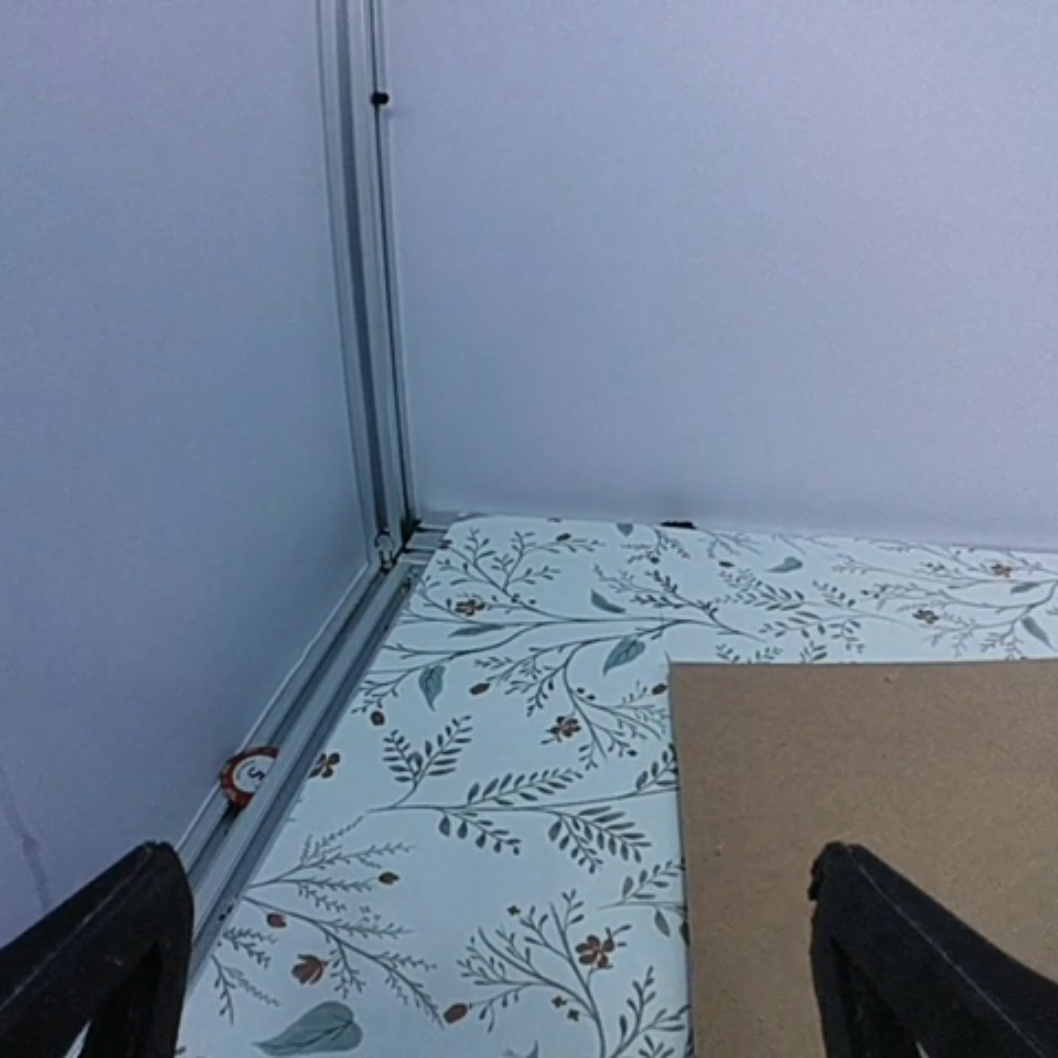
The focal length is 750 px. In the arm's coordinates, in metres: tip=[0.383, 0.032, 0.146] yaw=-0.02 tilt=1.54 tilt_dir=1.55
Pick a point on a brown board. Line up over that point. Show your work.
Brown board: at (1034, 792)
Going straight down, the gripper lands: below the picture
Gap right in the picture: about 0.227 m
Gap up in the picture: about 0.113 m
Picture right, in the arm's axes = (cos(yaw), sin(yaw)) = (cos(-0.02), sin(-0.02)) = (1.000, -0.020)
Picture up, in the arm's axes = (-sin(yaw), cos(yaw)) = (0.020, 1.000)
Move = gap right * picture right + gap up * picture up = 0.227 * (1.000, -0.020) + 0.113 * (0.020, 1.000) = (0.229, 0.108) m
Target = tip + move = (0.383, 0.032) + (0.229, 0.108) = (0.612, 0.140) m
Length of the move = sqrt(0.229^2 + 0.108^2) = 0.253 m
Lined up before moving (within 0.02 m)? 0.253 >= 0.02, so no
